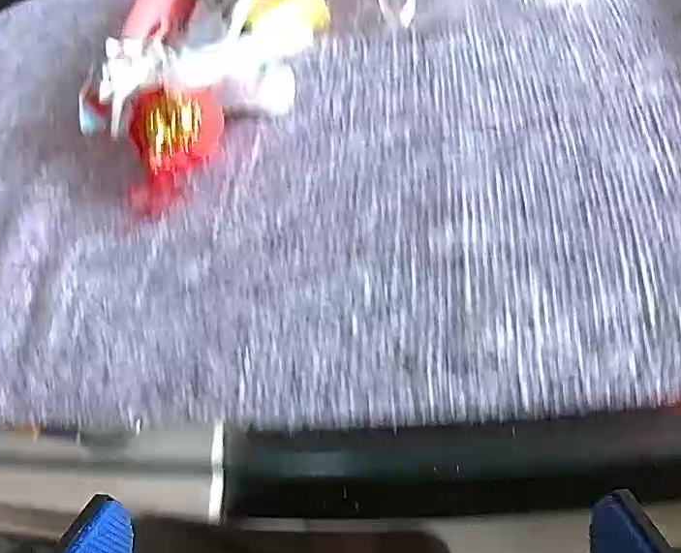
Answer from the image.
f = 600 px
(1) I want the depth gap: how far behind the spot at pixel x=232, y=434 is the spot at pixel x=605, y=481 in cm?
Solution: 12.1 cm
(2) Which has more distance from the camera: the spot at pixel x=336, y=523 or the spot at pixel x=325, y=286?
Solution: the spot at pixel x=336, y=523
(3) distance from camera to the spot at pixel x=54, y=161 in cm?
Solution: 26.6 cm
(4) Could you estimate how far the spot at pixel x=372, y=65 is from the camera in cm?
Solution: 23.5 cm
